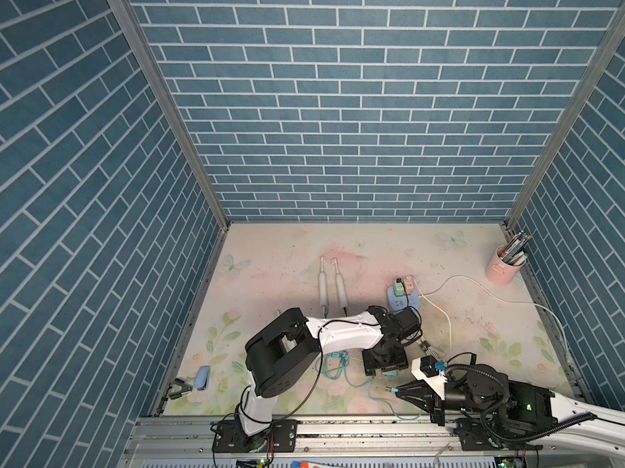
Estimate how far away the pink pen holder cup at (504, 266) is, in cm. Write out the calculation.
Physical size ≈ 13.2 cm
Opposite edges: (493, 282), (514, 249)
Apparent size = √((514 - 493)² + (282 - 249)²) = 39 px
Focal length ≈ 300 px
Distance = focal length × physical size / apparent size = 300 × 13.2 / 39 = 101.5 cm
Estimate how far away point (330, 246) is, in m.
1.16
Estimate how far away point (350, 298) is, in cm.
100.6
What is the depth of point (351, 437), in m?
0.77
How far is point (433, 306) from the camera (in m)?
0.84
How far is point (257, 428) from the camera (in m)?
0.62
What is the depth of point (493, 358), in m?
0.89
